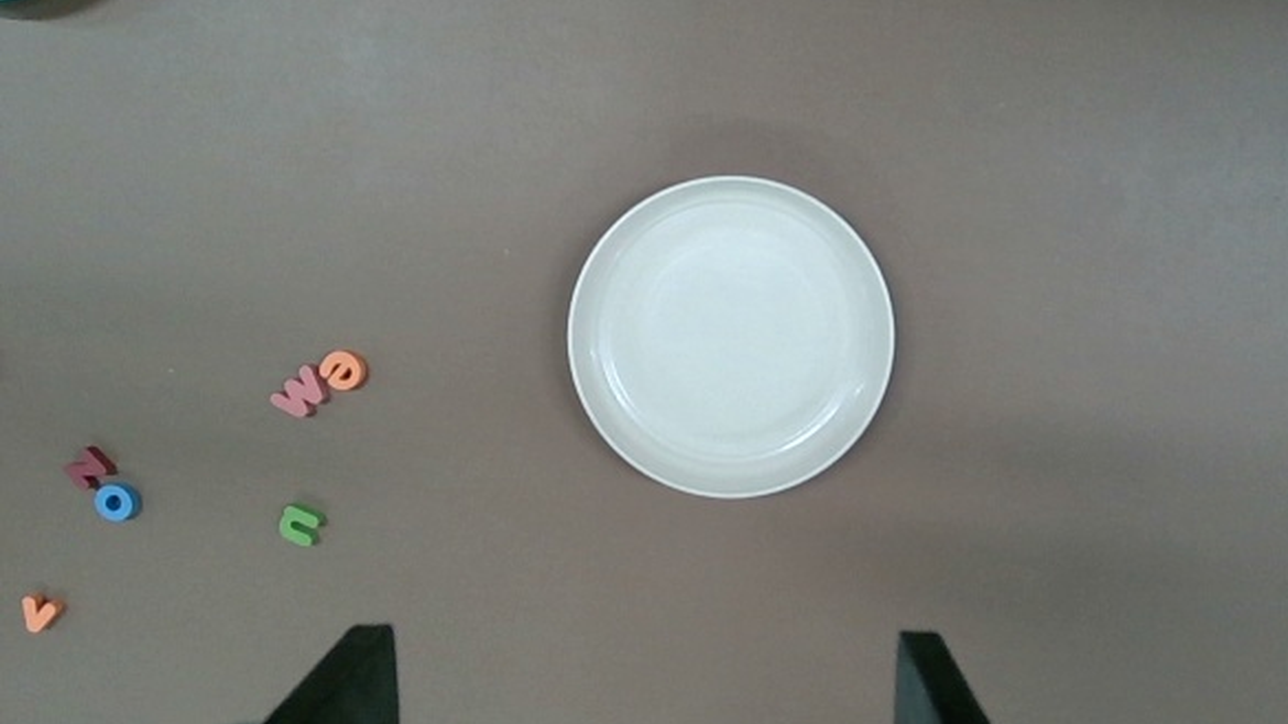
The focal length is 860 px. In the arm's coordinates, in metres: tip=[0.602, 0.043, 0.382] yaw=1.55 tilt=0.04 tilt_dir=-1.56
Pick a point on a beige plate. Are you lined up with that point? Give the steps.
Beige plate: pixel (732, 335)
Going straight down, the gripper lands at: (709, 364)
Gap right in the picture ~ 0.015 m
Gap up in the picture ~ 0.018 m
Picture right, in the arm's axes = (cos(yaw), sin(yaw)) = (cos(1.55), sin(1.55)) = (0.021, 1.000)
Picture up, in the arm's axes = (-sin(yaw), cos(yaw)) = (-1.000, 0.021)
Move = gap right * picture right + gap up * picture up = 0.015 * (0.021, 1.000) + 0.018 * (-1.000, 0.021) = (-0.018, 0.015) m
Goal = tip + move = (0.602, 0.043) + (-0.018, 0.015) = (0.584, 0.058) m
Distance to move = sqrt((-0.018)**2 + 0.015**2) = 0.023 m
Lined up (within 0.02 m)? 0.023 >= 0.02, so no
